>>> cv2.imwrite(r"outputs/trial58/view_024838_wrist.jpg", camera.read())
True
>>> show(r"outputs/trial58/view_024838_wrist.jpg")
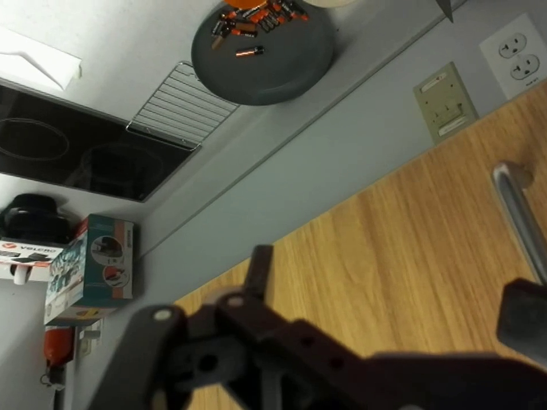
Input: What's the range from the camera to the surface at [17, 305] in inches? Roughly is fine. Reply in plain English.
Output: The depth is 62 inches.
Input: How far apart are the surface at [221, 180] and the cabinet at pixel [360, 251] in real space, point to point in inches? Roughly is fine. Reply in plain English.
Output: Around 33 inches.
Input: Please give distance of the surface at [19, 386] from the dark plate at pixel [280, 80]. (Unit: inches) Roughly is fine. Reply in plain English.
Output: 54 inches
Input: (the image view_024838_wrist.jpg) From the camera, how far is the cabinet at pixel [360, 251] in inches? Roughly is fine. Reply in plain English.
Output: 9 inches.
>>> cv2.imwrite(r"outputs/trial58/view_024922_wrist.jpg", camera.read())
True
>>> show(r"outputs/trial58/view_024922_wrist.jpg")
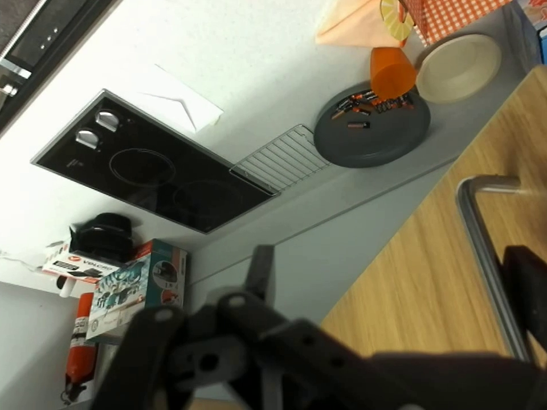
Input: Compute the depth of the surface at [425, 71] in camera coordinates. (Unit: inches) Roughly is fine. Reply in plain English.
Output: Roughly 31 inches from the viewpoint.
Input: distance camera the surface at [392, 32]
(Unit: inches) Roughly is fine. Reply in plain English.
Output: The camera is 23 inches from the surface at [392, 32].
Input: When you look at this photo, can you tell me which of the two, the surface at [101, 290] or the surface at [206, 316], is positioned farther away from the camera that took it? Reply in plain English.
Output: My answer is the surface at [101, 290].
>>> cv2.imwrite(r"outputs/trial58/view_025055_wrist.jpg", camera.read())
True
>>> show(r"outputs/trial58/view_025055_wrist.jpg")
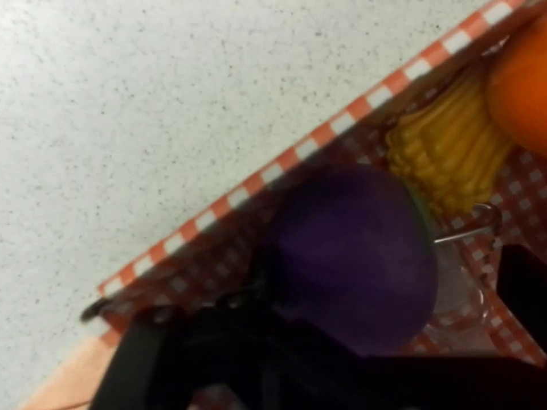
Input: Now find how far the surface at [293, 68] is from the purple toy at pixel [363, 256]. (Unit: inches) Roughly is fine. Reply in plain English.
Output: The distance is about 4 inches.
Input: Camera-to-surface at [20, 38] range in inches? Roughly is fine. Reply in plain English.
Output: That's 8 inches.
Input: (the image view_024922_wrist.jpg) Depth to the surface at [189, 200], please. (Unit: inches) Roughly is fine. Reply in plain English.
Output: Close to 45 inches.
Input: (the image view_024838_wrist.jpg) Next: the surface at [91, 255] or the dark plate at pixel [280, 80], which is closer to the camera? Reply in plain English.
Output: The dark plate at pixel [280, 80] is the nearer one.
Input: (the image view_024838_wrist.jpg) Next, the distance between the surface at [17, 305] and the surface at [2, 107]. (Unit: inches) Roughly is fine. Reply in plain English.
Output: Approximately 40 inches.
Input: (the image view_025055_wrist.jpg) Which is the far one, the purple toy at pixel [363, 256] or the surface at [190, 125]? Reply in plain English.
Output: That's the surface at [190, 125].
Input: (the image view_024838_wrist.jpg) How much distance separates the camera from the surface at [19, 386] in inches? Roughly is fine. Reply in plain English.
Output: Around 58 inches.
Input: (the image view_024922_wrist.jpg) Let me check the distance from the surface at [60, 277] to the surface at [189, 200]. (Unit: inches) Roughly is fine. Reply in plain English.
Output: My estimate is 23 inches.
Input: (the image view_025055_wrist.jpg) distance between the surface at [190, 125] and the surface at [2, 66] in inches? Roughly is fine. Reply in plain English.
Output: I get 3 inches.
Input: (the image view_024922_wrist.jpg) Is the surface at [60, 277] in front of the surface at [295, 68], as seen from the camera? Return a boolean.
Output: False
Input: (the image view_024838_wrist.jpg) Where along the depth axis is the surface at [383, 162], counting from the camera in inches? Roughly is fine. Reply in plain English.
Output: Around 27 inches.
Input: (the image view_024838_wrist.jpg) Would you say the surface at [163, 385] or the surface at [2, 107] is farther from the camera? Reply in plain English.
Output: The surface at [2, 107] is deeper.
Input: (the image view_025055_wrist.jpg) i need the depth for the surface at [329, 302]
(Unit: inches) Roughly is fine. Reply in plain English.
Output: About 6 inches.
